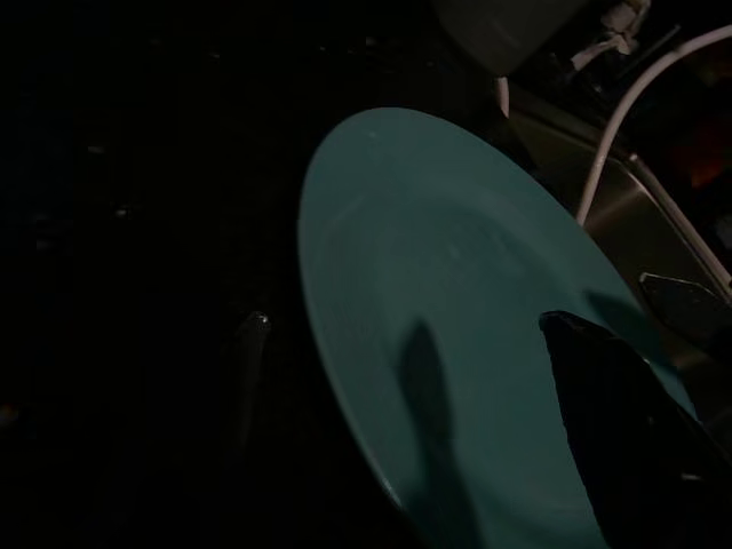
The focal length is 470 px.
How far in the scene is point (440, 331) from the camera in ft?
0.54

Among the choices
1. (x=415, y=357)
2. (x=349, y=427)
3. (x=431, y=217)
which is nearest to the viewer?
(x=349, y=427)

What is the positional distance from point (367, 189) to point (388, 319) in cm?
5.4

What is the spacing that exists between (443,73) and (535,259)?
177 millimetres

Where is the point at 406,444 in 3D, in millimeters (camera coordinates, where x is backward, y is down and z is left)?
(-117, 45, -10)

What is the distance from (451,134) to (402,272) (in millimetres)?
95

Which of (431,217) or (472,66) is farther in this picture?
(472,66)

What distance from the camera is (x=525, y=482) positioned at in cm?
14.4

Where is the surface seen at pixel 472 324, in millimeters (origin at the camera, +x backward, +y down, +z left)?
(-178, 22, -40)

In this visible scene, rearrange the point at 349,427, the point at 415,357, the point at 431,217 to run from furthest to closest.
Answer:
the point at 431,217
the point at 415,357
the point at 349,427

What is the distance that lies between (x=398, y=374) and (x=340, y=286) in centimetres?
3.1

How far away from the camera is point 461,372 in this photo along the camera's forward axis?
15.7cm

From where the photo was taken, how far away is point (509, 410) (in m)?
0.16

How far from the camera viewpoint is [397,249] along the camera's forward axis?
6.84 inches

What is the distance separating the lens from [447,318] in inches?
6.67

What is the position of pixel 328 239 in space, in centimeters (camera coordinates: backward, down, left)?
(-14.3, -0.9, 1.2)

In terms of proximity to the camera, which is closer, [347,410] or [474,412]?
[347,410]

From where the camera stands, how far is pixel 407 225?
18.7 cm

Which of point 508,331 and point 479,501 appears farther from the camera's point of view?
point 508,331

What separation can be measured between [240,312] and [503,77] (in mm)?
382

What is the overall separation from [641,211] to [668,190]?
0.167 ft

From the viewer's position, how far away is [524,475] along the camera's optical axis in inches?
5.73

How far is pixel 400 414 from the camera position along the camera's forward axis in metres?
0.12
